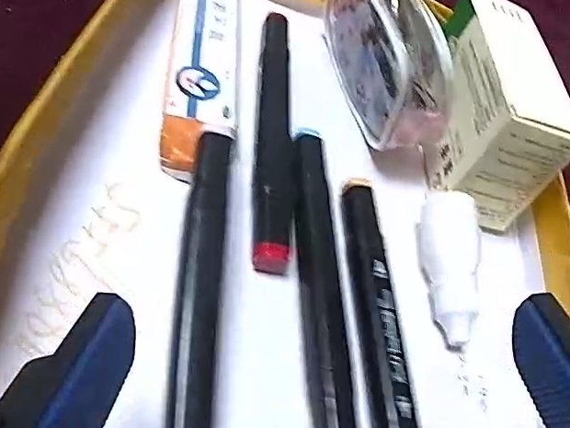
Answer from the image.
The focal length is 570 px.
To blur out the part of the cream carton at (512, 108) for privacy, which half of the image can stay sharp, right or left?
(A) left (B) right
A

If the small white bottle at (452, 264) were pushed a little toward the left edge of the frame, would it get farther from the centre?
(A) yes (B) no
B

